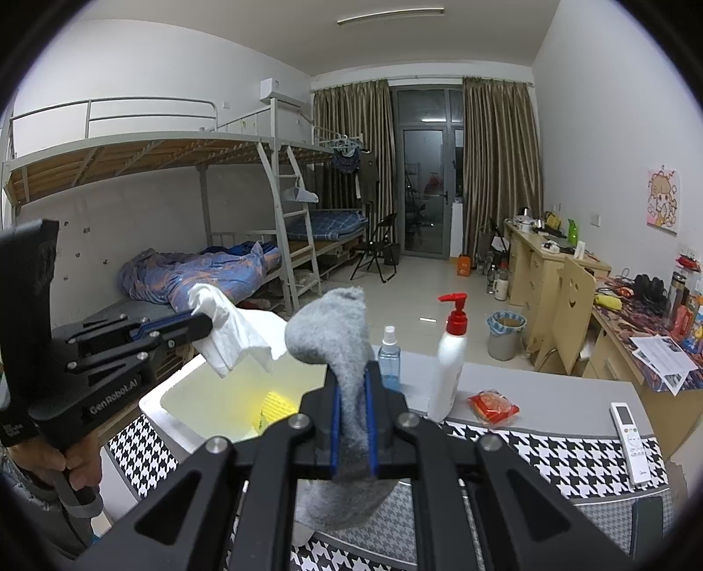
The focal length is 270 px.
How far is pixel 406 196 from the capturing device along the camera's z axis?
12.200ft

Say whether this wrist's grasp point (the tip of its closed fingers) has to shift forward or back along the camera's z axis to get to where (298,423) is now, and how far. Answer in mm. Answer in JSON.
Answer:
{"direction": "back", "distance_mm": 55}

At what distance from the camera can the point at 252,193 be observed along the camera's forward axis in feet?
9.48

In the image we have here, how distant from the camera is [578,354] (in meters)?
0.77

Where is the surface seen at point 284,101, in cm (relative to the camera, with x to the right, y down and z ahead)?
(-88.8, -263.8, 280.1)

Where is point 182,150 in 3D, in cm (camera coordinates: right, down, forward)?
(-117.6, -103.4, 138.9)

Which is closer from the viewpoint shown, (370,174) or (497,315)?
(497,315)

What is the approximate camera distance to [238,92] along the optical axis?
2.22 m

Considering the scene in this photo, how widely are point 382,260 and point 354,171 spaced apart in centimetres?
127.1

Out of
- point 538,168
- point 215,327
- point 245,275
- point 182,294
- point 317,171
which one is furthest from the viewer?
point 317,171

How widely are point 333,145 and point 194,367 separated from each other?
3.26 metres

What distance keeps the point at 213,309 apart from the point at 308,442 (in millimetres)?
135

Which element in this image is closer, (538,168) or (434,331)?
(434,331)

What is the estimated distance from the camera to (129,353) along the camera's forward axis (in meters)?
0.11

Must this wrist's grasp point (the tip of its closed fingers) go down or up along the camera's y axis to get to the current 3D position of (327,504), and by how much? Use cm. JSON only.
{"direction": "down", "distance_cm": 5.9}

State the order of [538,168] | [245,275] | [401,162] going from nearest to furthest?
[245,275], [538,168], [401,162]

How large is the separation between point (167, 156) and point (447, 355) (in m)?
2.13

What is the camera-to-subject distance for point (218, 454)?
5.7 centimetres

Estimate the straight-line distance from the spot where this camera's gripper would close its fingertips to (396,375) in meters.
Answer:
0.31

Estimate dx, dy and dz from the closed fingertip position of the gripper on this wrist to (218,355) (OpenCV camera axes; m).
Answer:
(-0.092, 0.002, 0.036)

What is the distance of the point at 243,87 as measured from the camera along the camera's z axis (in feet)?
7.41

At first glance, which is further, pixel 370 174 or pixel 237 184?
pixel 370 174

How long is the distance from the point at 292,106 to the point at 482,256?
3.41m

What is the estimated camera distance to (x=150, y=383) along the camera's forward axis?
105mm

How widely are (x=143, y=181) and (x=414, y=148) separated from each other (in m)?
3.42

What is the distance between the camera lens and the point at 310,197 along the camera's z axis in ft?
6.50

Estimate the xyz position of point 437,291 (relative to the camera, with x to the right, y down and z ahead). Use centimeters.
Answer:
(89.7, -7.9, 272.4)
